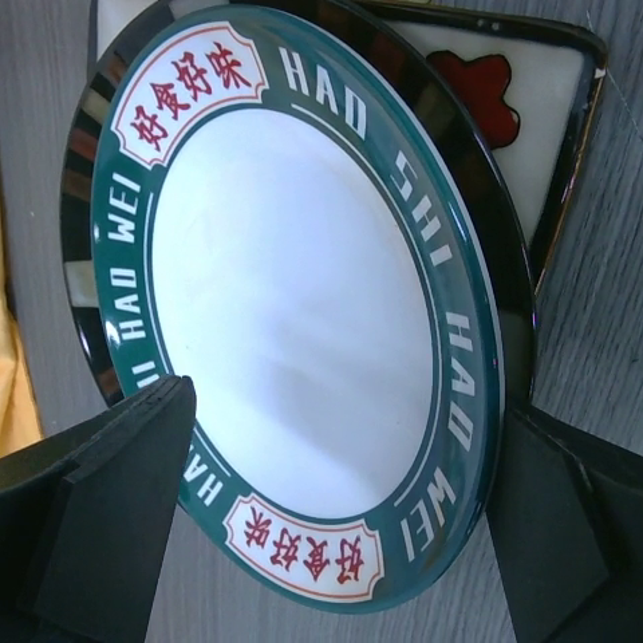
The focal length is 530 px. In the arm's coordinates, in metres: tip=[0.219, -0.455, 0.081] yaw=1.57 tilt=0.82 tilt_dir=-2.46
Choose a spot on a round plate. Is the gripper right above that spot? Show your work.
Round plate: pixel (288, 257)
Spot straight below the gripper: (376, 362)
Gap right in the image ≈ -0.036 m
Gap up in the image ≈ 0.031 m
Image right, in the arm's axes = (cos(yaw), sin(yaw)) = (cos(1.57), sin(1.57)) = (0.001, 1.000)
Image up, in the arm's axes = (-sin(yaw), cos(yaw)) = (-1.000, 0.001)
Move = gap right × image right + gap up × image up = -0.036 × (0.001, 1.000) + 0.031 × (-1.000, 0.001) = (-0.031, -0.036) m
Target = tip + move = (0.219, -0.455) + (-0.031, -0.036) = (0.188, -0.491) m
Distance to move = √((-0.031)² + (-0.036)²) = 0.048 m
Lined up (within 0.02 m)? 0.048 ≥ 0.02, so no
